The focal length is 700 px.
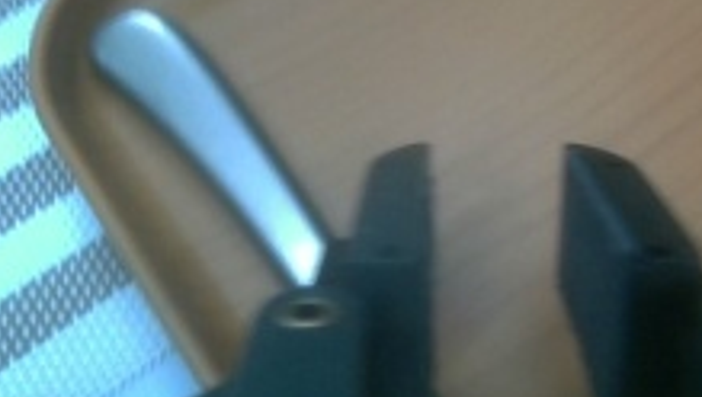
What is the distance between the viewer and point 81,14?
5.61 inches

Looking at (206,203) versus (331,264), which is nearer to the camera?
(331,264)

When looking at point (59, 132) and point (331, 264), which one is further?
point (59, 132)

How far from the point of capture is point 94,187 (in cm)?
12.4

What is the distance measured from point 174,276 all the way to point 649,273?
8.1 cm

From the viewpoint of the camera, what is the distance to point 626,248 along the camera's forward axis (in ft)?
0.249

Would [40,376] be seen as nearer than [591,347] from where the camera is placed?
No

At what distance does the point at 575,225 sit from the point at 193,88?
0.263ft

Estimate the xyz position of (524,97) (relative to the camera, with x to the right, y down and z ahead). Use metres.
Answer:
(0.035, -0.020, 0.137)

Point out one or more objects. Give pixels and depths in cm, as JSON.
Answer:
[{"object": "metal utensil handle", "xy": [213, 139], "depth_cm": 13.5}]

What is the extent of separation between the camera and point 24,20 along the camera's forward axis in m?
0.154

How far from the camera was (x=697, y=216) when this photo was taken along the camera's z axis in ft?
0.412

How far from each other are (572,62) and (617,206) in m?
0.065

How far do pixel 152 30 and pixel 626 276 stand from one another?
0.107m

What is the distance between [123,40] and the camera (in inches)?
5.61

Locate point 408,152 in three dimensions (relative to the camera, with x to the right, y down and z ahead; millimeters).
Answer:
(9, -7, 102)

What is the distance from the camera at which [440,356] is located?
0.121 m

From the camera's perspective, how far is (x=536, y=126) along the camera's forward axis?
135mm
